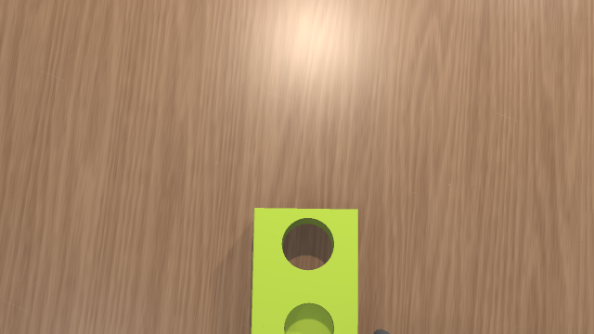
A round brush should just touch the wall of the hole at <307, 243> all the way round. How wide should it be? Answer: about 40 mm
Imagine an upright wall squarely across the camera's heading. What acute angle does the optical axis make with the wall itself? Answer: about 11°
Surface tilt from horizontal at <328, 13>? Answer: about 0°
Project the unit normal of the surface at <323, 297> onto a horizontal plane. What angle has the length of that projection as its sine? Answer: about 0°
